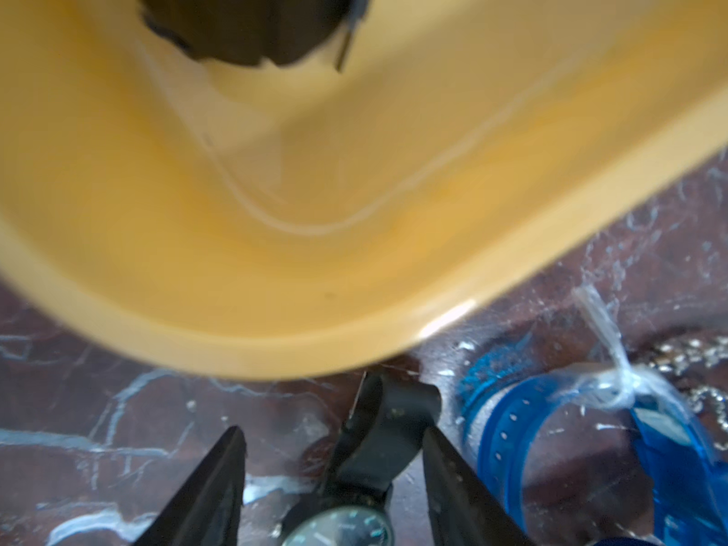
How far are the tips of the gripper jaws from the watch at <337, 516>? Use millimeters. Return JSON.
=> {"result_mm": 21}
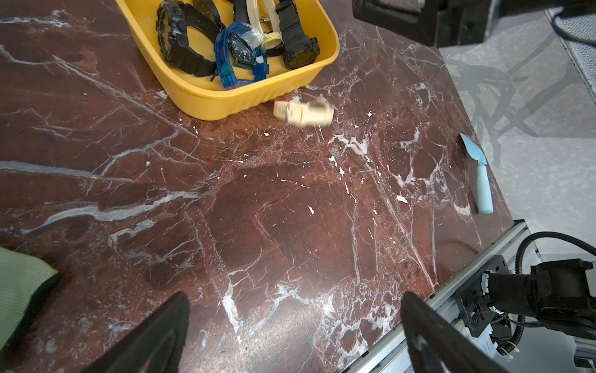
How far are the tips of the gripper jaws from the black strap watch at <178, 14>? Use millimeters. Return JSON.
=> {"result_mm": 266}
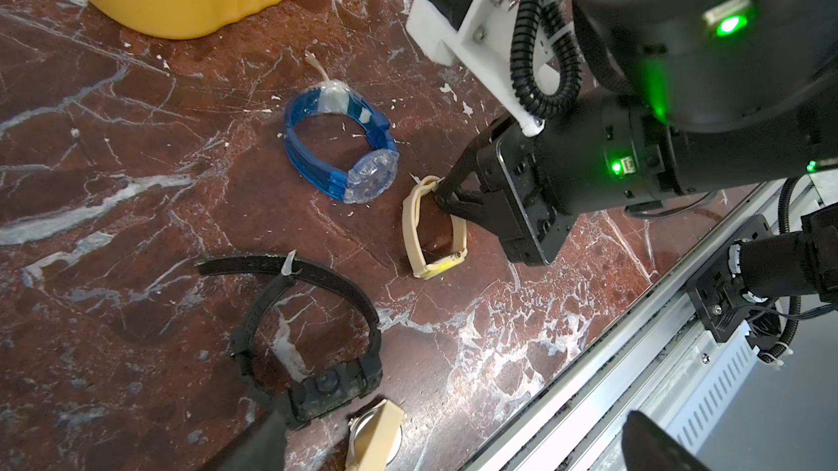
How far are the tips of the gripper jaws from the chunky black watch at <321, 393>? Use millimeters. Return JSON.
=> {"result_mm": 87}
